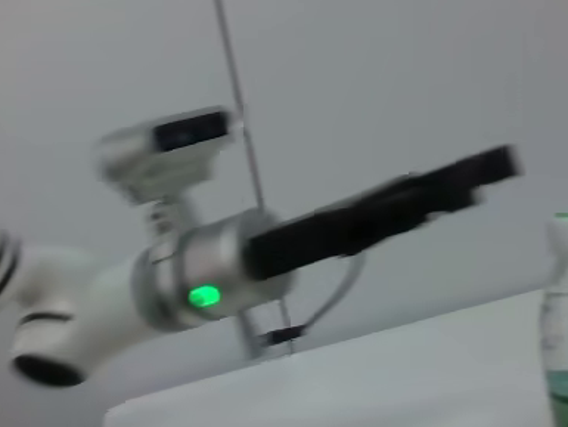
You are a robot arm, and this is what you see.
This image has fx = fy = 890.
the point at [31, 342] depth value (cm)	58.2
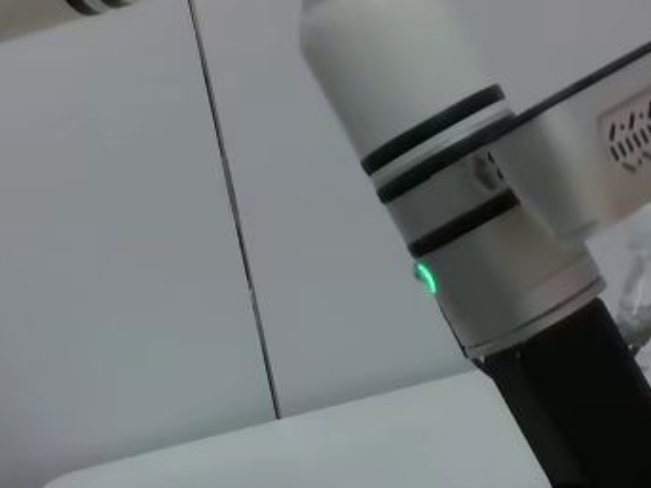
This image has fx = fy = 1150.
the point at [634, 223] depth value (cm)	48.9
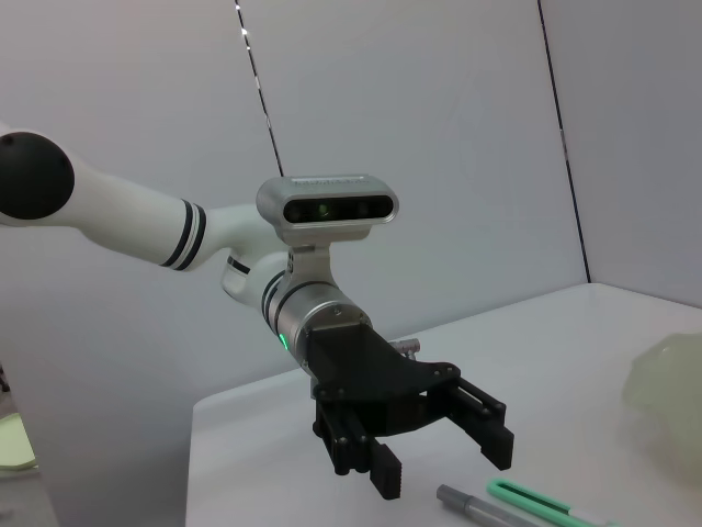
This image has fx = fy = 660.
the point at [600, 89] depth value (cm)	84.7
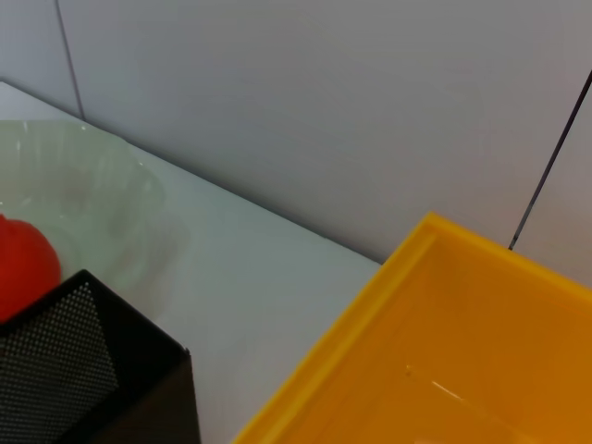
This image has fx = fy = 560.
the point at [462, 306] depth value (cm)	31.2
